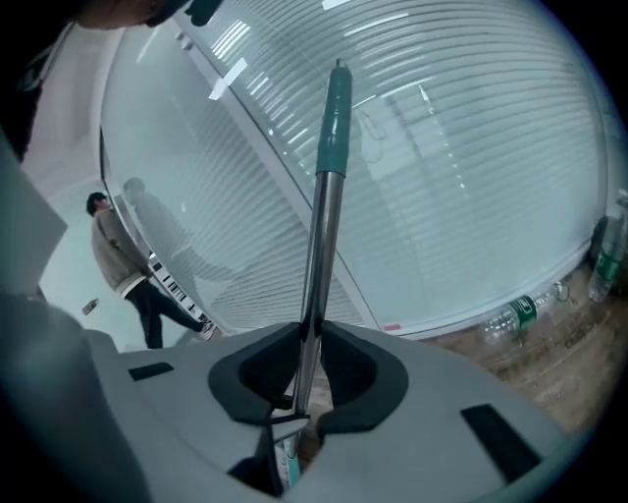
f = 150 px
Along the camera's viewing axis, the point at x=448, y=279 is 12 in out.
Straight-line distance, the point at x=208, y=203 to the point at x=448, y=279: 28 in.
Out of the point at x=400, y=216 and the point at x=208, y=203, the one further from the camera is the point at x=208, y=203.
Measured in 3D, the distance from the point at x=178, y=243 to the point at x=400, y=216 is 34 in.
